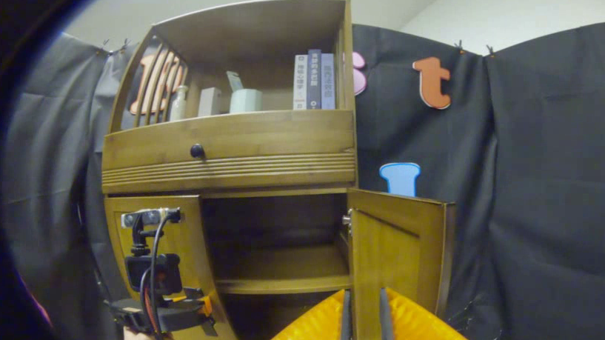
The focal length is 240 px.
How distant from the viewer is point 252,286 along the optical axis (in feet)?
1.378

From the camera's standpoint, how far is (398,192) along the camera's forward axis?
2.586 feet

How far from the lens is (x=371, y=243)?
11.70 inches

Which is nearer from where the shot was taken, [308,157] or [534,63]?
[308,157]

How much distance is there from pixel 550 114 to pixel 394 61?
68.1cm

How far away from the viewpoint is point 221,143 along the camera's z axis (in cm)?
41.3

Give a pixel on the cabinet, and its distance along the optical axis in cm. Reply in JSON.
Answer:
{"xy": [232, 143], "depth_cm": 41.3}

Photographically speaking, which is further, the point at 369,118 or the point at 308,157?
the point at 369,118

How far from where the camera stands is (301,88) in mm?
657

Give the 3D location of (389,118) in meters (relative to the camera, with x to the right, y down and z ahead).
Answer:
(0.316, -0.227, 0.825)

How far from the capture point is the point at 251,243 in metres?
0.771

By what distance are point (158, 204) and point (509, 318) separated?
3.922 ft

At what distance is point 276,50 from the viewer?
806mm

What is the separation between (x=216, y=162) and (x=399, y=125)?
0.672 m

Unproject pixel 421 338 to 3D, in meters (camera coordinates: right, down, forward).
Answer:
(0.045, 0.079, 0.065)

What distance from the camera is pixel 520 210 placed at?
0.573 m

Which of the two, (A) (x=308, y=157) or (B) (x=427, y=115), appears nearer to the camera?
(A) (x=308, y=157)

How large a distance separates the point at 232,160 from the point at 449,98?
89.3cm
